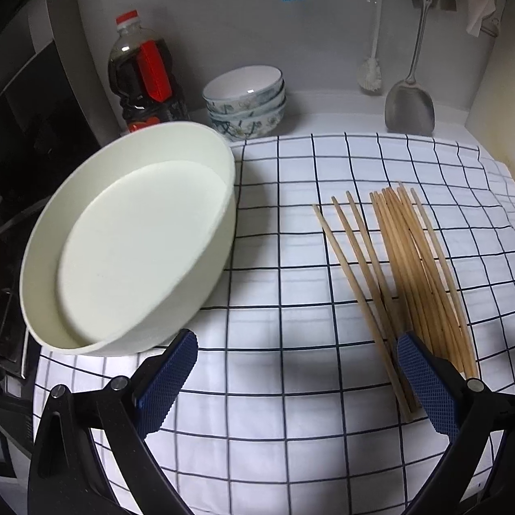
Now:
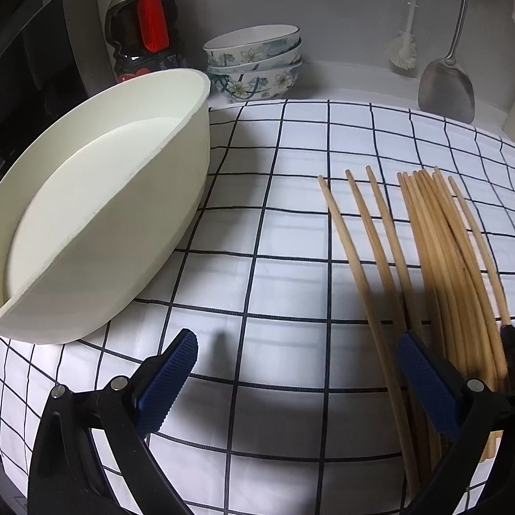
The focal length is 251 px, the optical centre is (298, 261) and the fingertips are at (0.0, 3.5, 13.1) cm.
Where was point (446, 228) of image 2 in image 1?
[407, 231]
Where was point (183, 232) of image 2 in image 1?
[227, 257]
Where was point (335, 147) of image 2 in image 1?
[321, 177]
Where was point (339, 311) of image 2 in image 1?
[339, 296]
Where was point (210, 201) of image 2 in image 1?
[238, 231]
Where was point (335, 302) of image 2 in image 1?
[335, 291]
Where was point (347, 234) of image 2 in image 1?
[337, 245]
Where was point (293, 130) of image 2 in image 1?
[288, 166]
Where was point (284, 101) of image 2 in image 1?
[276, 138]
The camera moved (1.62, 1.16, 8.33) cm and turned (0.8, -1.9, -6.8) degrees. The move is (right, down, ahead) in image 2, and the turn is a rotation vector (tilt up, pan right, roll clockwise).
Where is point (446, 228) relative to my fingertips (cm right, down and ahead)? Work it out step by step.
Same point in image 1: (407, 231)
Lens distortion: too large to triangulate
Depth by eye ≈ 16.8 cm
Right of the camera ≈ 11.5 cm
Down from the camera ≈ -2.6 cm
From the fingertips = (right, down, depth) - fingertips = (11.5, -2.6, 16.8) - (0.0, 3.5, 13.1) = (11.5, -6.1, 3.7) cm
Would closing now pinch that exact spot? no
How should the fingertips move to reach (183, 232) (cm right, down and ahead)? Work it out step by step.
Same point in image 1: (227, 257)
Lens distortion: too large to triangulate
Depth by eye ≈ 15.3 cm
Right of the camera ≈ -7.6 cm
Down from the camera ≈ -1.9 cm
From the fingertips = (right, down, depth) - fingertips = (-7.6, -1.9, 15.3) - (0.0, 3.5, 13.1) = (-7.6, -5.4, 2.2) cm
Would closing now pinch that exact spot? no
